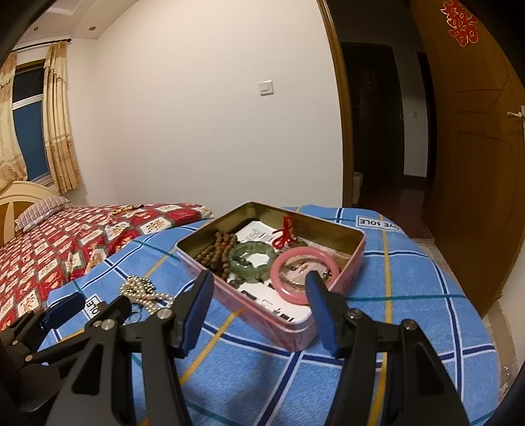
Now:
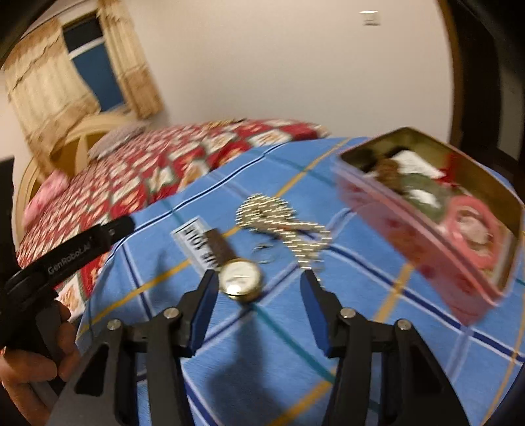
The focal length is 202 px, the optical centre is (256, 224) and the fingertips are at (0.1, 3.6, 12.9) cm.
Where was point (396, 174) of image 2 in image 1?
[229, 247]
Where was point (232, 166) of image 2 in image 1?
[120, 253]
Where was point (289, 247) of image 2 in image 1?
[149, 312]
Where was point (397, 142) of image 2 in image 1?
[245, 215]
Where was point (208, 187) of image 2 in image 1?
[104, 271]
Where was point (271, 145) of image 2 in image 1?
[151, 234]
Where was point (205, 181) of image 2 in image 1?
[102, 266]
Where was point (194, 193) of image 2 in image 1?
[94, 276]
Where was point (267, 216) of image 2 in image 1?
[136, 291]
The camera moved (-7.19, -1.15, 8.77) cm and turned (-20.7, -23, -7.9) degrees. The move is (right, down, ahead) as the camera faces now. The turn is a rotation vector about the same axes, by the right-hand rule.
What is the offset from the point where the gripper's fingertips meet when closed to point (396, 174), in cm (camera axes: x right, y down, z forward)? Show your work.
In image 1: (229, 247)
Lens distortion: too large to triangulate
Depth ≈ 16.4 cm
Right of the camera ≈ 14.2 cm
Down from the camera ≈ -5.1 cm
From the fingertips = (right, down, depth) - fingertips = (14.2, -5.1, 16.4) - (0.1, 3.6, 12.9) = (14.1, -8.7, 3.5) cm
Is that point where the fingertips would close? no
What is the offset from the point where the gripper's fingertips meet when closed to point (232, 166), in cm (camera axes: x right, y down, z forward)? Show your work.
In image 1: (120, 253)
Lens distortion: too large to triangulate
Depth ≈ 29.3 cm
Right of the camera ≈ -3.6 cm
Down from the camera ≈ -8.7 cm
From the fingertips = (right, down, depth) - fingertips = (-3.6, -8.7, 29.3) - (0.1, 3.6, 12.9) = (-3.7, -12.3, 16.4) cm
Is that point where the fingertips would close? no
